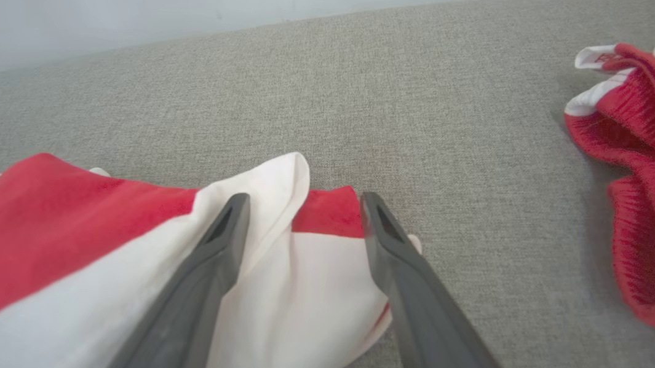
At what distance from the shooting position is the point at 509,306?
114 millimetres

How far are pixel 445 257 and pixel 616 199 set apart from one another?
0.06m

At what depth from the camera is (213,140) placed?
0.17m

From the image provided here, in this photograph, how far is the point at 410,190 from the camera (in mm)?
139

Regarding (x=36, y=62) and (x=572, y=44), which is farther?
(x=36, y=62)

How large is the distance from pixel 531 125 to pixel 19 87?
391mm

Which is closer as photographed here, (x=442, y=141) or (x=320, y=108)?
(x=442, y=141)

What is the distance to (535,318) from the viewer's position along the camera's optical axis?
0.366ft

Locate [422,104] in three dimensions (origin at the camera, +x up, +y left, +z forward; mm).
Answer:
(43, -52, 164)

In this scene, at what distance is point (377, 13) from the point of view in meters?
0.22

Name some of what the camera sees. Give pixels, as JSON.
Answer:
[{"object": "white sleeve", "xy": [291, 281]}]

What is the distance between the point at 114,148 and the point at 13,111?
0.428 ft

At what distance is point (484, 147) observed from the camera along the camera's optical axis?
0.478 ft

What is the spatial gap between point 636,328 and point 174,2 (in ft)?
1.56

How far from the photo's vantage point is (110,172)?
0.17m

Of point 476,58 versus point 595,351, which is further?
point 476,58

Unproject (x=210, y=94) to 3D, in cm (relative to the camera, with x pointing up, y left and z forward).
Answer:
(5.8, 7.6, 19.1)

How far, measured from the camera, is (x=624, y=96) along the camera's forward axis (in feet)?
0.38
